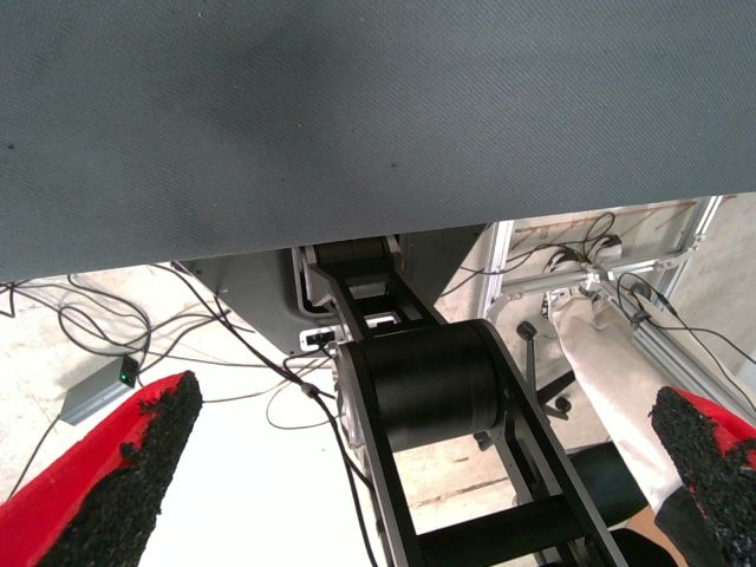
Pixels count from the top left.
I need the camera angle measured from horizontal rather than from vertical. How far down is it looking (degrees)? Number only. 51
